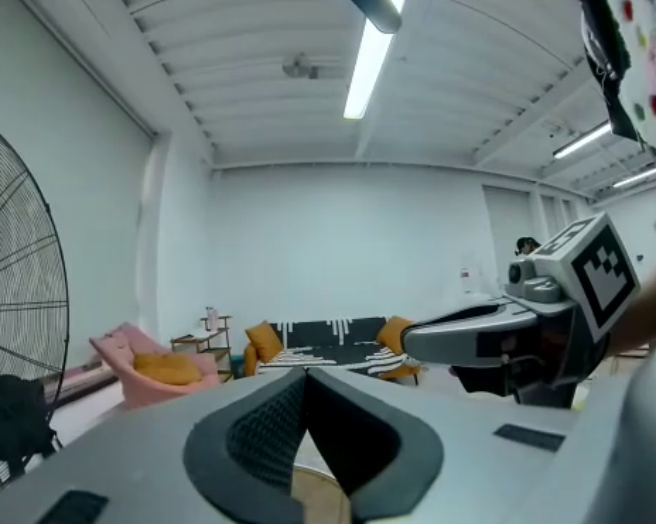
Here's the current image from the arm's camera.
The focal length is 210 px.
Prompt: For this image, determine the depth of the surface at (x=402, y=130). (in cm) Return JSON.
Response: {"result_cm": 247.9}

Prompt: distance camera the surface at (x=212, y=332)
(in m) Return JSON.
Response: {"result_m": 1.810}

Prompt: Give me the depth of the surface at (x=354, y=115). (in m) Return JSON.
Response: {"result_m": 1.733}

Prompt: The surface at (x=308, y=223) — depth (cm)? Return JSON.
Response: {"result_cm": 268.9}

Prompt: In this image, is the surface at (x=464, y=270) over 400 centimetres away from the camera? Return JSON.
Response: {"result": false}

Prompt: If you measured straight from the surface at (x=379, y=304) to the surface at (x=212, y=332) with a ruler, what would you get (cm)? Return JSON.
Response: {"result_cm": 195.2}

